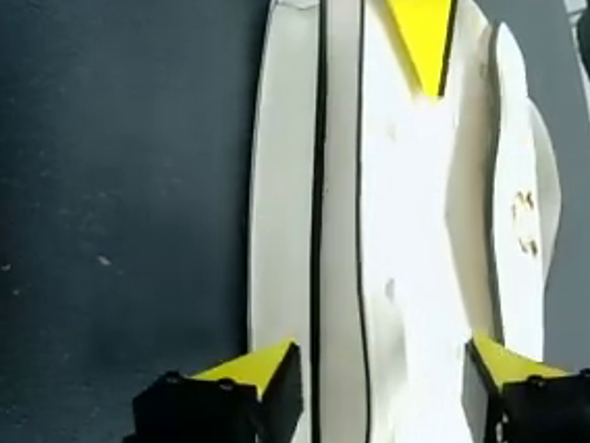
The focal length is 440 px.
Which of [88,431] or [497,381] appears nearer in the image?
[497,381]

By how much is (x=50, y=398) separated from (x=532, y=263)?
0.615ft

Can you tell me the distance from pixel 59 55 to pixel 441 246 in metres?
0.137

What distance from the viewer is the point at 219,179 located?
14.9cm

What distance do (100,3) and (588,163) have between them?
468 millimetres

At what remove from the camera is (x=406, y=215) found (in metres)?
0.126

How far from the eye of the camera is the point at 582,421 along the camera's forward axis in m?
0.063

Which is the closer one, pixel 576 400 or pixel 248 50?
pixel 576 400

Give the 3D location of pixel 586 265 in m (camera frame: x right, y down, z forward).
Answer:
(0.281, 0.049, 0.360)

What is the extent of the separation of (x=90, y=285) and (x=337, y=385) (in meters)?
0.077

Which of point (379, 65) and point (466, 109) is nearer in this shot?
point (379, 65)

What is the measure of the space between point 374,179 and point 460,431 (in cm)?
9.4

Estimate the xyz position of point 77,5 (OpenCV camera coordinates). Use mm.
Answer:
(-75, -67, 119)

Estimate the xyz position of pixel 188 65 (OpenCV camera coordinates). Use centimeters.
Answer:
(-3.9, -5.3, 14.3)

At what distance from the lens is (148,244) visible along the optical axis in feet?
0.436

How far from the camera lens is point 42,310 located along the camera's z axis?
11.1 centimetres

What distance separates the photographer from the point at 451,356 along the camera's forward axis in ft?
0.442

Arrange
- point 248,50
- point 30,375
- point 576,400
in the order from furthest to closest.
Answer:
point 248,50, point 30,375, point 576,400

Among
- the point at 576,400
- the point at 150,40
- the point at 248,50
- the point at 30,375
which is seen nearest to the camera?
the point at 576,400

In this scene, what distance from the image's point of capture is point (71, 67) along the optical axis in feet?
0.390

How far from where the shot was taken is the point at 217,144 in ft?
0.489

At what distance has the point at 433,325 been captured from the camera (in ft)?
0.424

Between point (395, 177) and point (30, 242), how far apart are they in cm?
10.9
